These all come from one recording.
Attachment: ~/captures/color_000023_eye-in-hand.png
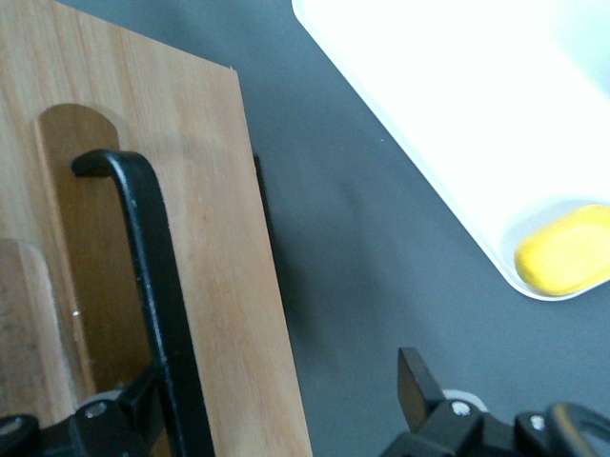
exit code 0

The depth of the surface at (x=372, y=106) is 34.9 centimetres.
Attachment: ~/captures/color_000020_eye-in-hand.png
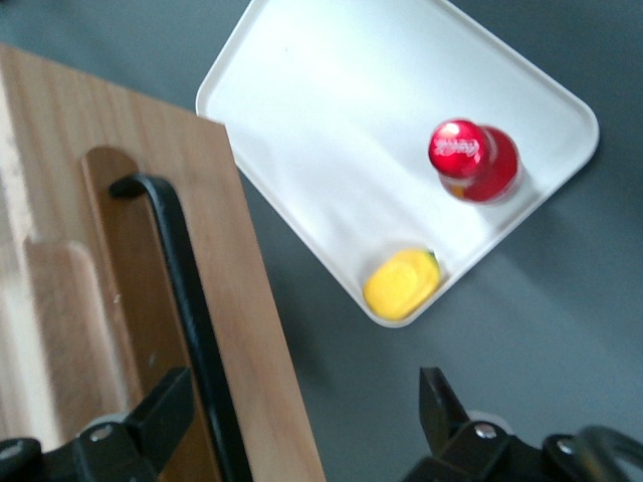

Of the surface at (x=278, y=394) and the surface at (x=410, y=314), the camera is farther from the surface at (x=410, y=314).
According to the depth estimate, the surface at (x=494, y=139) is 24.2 centimetres from the camera.
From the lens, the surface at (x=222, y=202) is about 23.5 centimetres away.
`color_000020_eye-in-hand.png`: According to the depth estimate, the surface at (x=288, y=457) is 20.5 centimetres from the camera.
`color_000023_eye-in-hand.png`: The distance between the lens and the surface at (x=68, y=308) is 13.5 centimetres.
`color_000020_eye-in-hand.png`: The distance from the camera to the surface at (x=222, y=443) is 15.3 centimetres.
